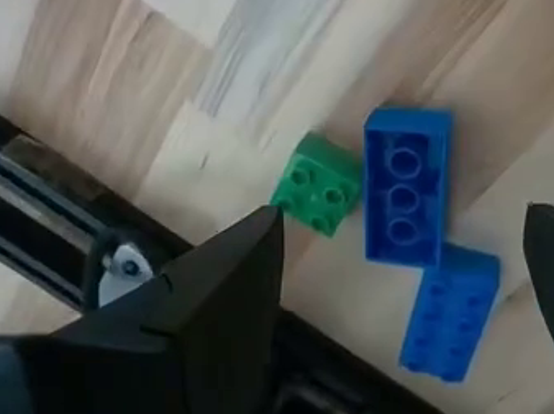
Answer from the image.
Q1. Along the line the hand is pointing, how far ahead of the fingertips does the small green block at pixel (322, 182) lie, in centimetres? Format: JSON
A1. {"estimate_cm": 11.0}

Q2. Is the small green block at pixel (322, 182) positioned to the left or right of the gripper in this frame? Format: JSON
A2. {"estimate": "left"}

